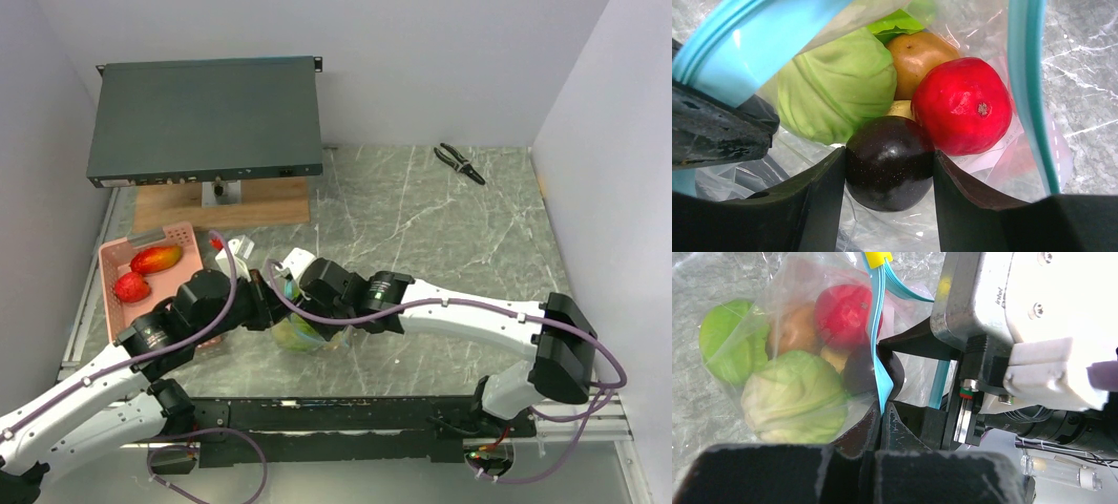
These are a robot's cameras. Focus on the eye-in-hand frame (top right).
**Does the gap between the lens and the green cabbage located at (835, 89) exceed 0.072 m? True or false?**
True

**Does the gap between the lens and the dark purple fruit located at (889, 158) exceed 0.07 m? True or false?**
True

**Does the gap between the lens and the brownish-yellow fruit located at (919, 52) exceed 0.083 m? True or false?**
True

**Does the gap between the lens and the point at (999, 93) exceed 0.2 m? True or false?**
False

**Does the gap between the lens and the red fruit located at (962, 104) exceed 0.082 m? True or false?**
True

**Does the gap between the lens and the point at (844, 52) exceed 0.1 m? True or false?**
True

